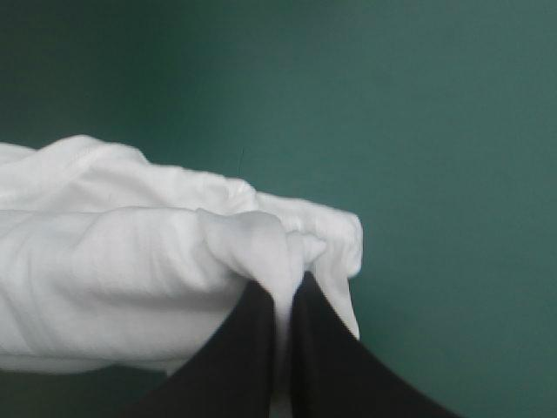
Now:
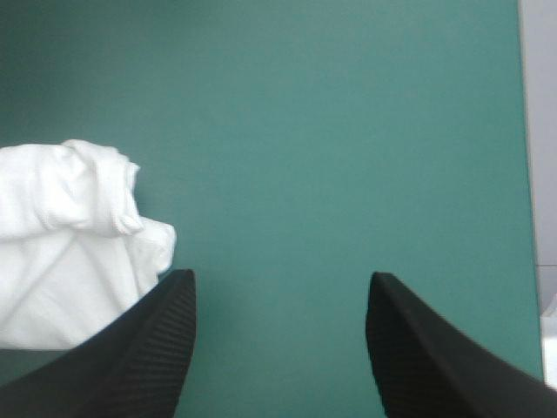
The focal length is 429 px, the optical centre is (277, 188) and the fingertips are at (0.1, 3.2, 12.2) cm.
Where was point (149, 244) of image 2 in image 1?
[335, 240]
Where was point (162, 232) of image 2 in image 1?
[348, 224]
